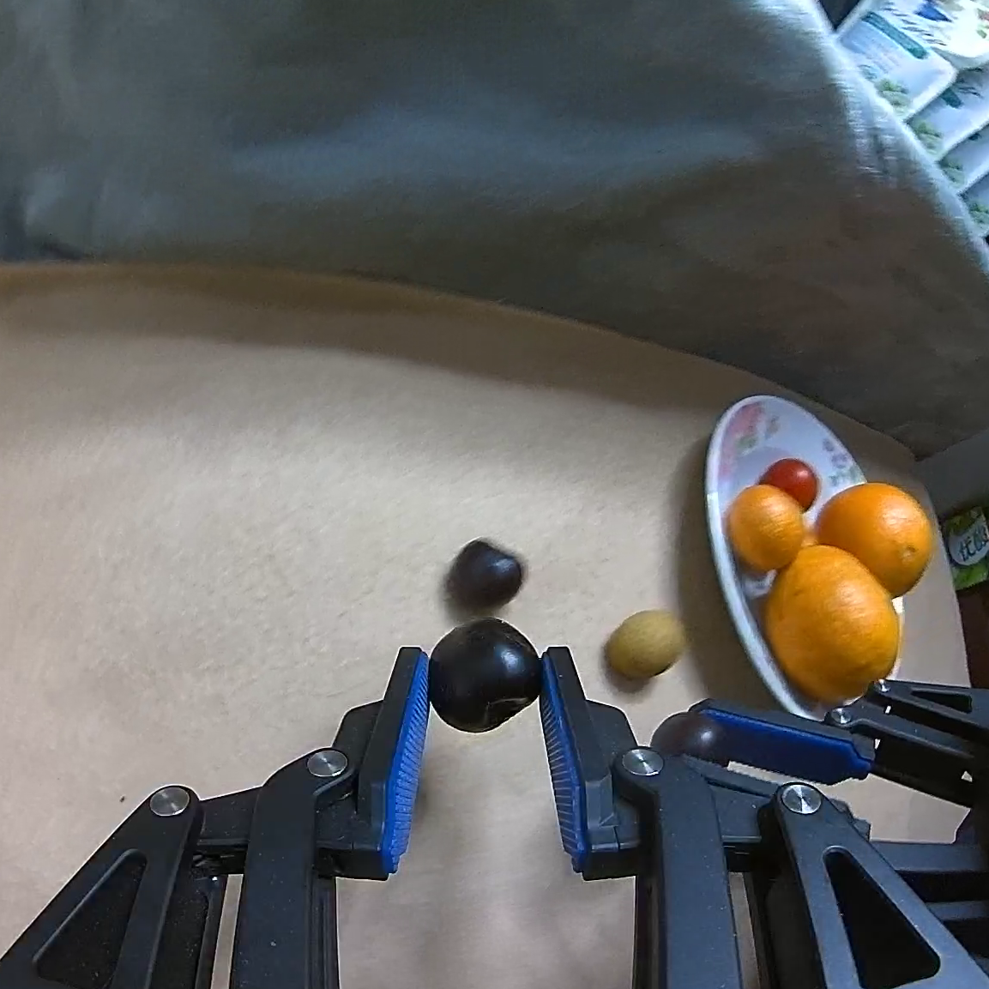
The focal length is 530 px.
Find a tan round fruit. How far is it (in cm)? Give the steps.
Pixel: (646, 644)
Edges: (606, 664), (682, 626)
Span in pixels = √((682 − 606)² + (664 − 626)²) = 85 px
Real span ≈ 3.1 cm
Depth = focal length × real span / span in pixels = 530 × 3.1 / 85 = 19.3 cm
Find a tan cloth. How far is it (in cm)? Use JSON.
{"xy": [110, 515], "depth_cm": 14.0}
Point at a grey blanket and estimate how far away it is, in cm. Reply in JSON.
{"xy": [410, 129], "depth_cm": 12.5}
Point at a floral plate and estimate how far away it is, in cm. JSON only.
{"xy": [762, 425], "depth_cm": 24.8}
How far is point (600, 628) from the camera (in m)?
0.20
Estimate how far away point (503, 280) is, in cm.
18.9
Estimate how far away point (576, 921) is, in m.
0.15
